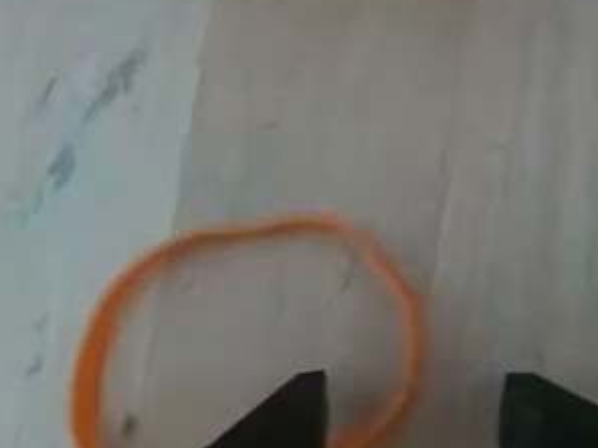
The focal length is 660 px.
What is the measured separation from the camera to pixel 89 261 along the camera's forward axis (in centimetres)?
11.2

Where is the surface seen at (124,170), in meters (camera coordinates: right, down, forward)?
(-0.029, -0.009, 0.113)

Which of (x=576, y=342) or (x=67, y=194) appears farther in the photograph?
(x=67, y=194)

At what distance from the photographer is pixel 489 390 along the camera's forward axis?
0.096 m

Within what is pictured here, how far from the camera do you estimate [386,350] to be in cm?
10.0

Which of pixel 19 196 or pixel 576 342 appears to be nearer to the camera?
pixel 576 342

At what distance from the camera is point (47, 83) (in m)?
0.118

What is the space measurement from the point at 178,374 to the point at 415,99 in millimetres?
58

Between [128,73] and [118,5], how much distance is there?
0.012m

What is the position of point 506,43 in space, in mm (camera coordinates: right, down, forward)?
(32, -28, 102)

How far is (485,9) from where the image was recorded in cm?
10.3

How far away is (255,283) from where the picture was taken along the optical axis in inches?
4.15

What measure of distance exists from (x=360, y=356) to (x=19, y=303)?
0.193 ft

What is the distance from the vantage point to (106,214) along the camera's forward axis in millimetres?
113

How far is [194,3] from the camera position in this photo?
11.4 cm

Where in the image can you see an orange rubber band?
(247, 352)

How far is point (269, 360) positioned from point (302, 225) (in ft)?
0.072
